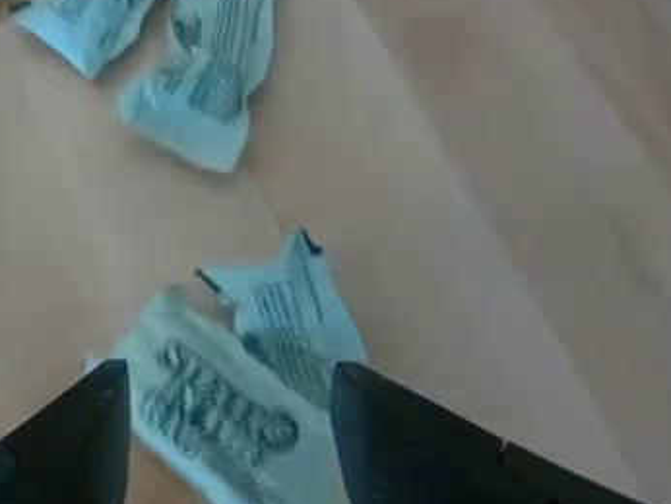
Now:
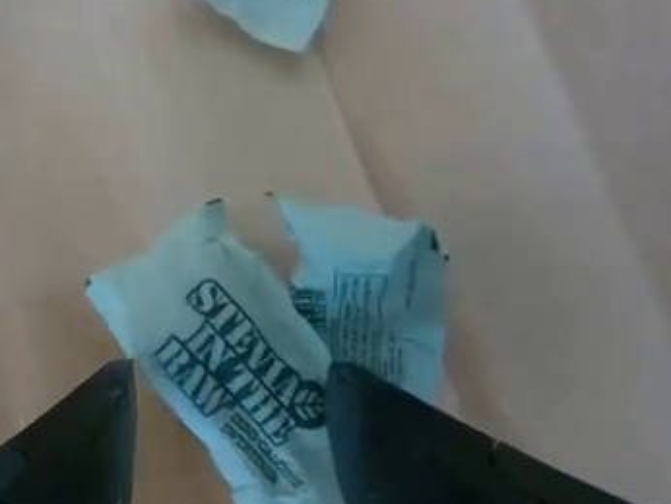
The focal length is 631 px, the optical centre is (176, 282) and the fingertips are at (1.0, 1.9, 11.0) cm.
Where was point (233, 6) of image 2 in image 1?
[171, 141]
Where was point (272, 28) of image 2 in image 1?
[205, 154]
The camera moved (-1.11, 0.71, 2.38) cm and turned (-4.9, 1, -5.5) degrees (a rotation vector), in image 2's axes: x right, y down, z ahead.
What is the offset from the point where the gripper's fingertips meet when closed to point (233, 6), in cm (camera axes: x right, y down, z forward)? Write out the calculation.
In image 1: (171, 141)
Lens distortion: small
Corrected for the turn = (171, 141) rotated by (4.9, -1, 5.5) degrees = (176, 83)
Shift in y = 83 - 6 = 77 px
Pixels from centre = 83 - 282 = -199 px
Depth = (focal length * move down - pixels from centre * move ahead) / shift = (631 * 0.71 - (-199) * 2.38) / 77 = (448.01 - (-473.62)) / 77 = 921.63 / 77 = 12.0 cm
Right of the camera = (x - centre x) * depth / focal length = (233 - 176) * 12.0 / 631 = 1.1 cm
Down from the camera = (y - centre y) * depth / focal length = (6 - 282) * 12.0 / 631 = -5.2 cm
Offset = (right, down, depth) - fingertips = (1.1, -5.2, 12.0) - (1.0, 1.9, 11.0) = (0.1, -7.1, 1.0) cm
Would closing now pinch that exact spot? no
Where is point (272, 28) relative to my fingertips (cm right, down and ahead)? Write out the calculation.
In image 1: (205, 154)
Lens distortion: small
Corrected for the turn = (205, 154) rotated by (4.9, -1, 5.5) degrees = (209, 100)
Shift in y = 100 - 28 = 72 px
Pixels from centre = 100 - 282 = -182 px
Depth = (focal length * move down - pixels from centre * move ahead) / shift = (631 * 0.71 - (-182) * 2.38) / 72 = (448.01 - (-433.16)) / 72 = 881.17 / 72 = 12.2 cm
Right of the camera = (x - centre x) * depth / focal length = (272 - 176) * 12.2 / 631 = 1.9 cm
Down from the camera = (y - centre y) * depth / focal length = (28 - 282) * 12.2 / 631 = -4.9 cm
Offset = (right, down, depth) - fingertips = (1.9, -4.9, 12.2) - (1.0, 1.9, 11.0) = (0.9, -6.8, 1.2) cm
Would closing now pinch that exact spot? no
